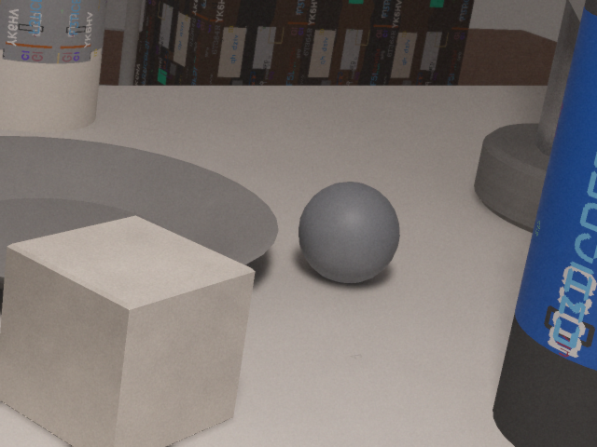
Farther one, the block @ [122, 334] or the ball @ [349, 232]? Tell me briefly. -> The ball, I'd say.
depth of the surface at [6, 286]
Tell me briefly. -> 39.1 centimetres.
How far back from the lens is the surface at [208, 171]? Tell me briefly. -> Looks like 60.0 centimetres.
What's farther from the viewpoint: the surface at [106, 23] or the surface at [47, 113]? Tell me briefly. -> The surface at [106, 23], I'd say.
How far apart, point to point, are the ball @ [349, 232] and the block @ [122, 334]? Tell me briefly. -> roughly 18.1 centimetres
